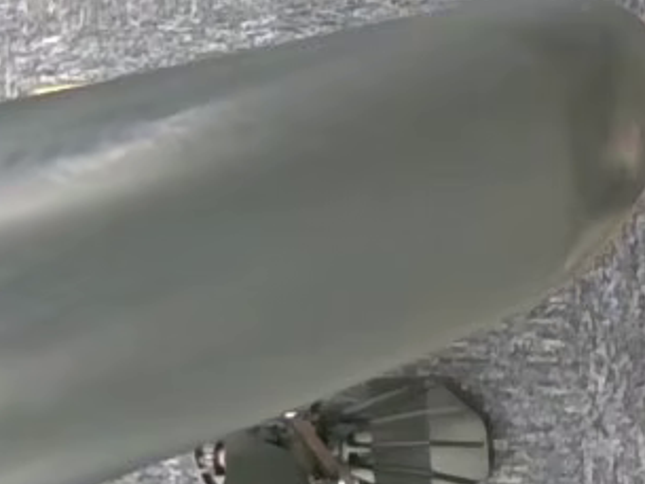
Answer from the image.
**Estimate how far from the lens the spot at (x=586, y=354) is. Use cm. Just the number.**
65.1

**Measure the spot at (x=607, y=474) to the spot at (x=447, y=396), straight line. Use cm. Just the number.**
12.3

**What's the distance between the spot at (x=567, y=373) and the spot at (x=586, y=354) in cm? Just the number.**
1.9

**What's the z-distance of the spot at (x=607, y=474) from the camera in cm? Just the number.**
64.3

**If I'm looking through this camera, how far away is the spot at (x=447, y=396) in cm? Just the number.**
68.2

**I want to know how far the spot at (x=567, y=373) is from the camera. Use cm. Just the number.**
65.5

